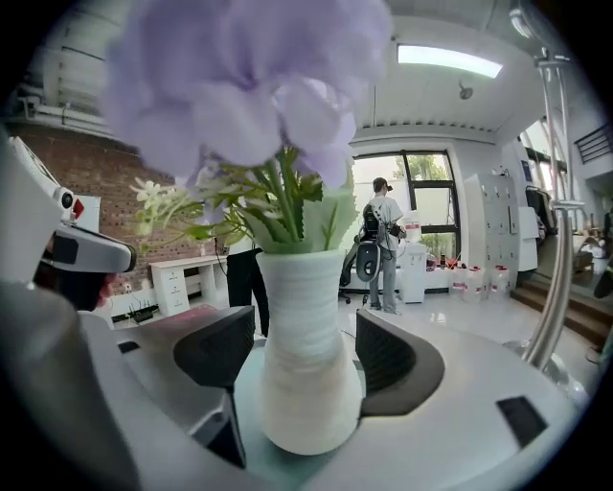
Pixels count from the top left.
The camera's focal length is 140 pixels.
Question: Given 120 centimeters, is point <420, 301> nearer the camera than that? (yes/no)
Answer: No.

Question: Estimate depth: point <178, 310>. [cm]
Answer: 145.7 centimeters.

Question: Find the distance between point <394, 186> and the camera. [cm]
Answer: 228.6 centimeters.

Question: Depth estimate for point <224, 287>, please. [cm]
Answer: 242.8 centimeters.

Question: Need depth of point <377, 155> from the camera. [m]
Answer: 2.332 meters.

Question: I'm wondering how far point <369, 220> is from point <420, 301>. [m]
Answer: 1.432 meters.

